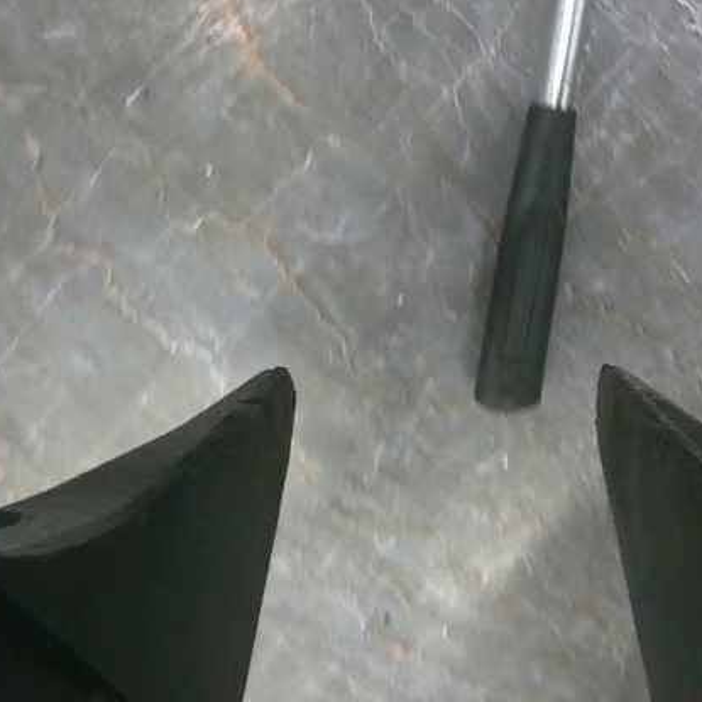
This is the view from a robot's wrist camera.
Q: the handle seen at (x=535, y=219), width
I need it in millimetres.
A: Around 15 millimetres across.
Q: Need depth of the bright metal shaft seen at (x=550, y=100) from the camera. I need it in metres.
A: It's 0.19 metres away.
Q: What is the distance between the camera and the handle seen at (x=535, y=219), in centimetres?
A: Somewhere near 18 centimetres.
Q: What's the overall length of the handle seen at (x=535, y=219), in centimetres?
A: Somewhere around 8 centimetres.
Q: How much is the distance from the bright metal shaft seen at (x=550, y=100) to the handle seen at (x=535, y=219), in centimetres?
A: Around 3 centimetres, point to point.
